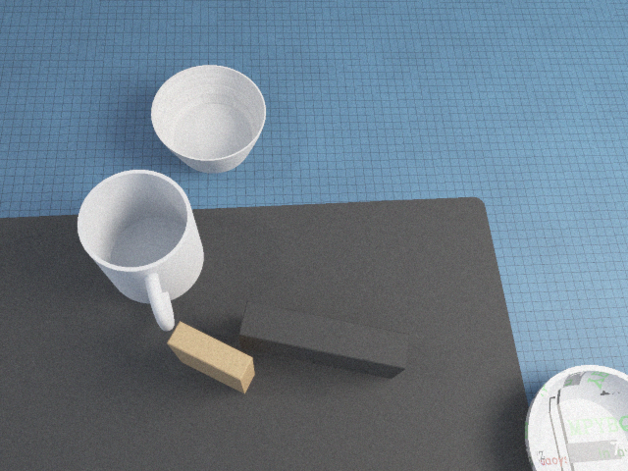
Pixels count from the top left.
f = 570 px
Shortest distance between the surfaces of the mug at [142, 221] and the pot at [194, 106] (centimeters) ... 3.9
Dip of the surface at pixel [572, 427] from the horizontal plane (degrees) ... 0
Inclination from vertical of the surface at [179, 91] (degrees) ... 16
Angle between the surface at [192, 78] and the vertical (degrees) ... 14
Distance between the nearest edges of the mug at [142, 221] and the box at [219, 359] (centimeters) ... 1.1
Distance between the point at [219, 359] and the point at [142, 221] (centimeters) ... 17.5
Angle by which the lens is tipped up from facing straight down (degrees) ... 23
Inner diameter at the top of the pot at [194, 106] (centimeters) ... 9.9
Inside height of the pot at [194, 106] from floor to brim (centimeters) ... 4.2
